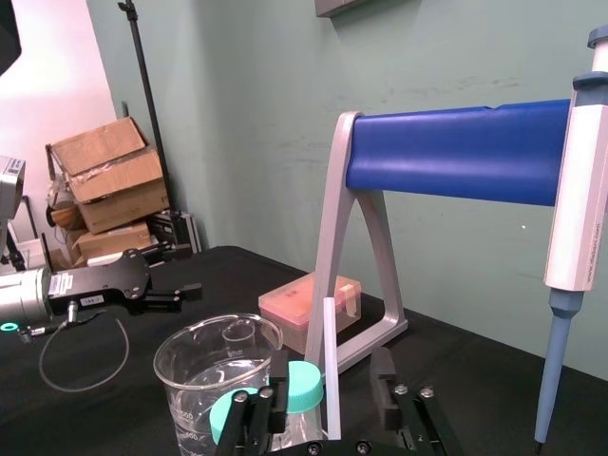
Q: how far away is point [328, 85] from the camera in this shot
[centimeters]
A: 88.4 centimeters.
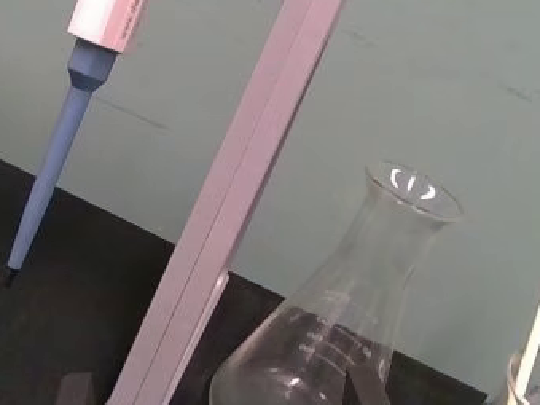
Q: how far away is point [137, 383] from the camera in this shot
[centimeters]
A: 26.7 centimeters.
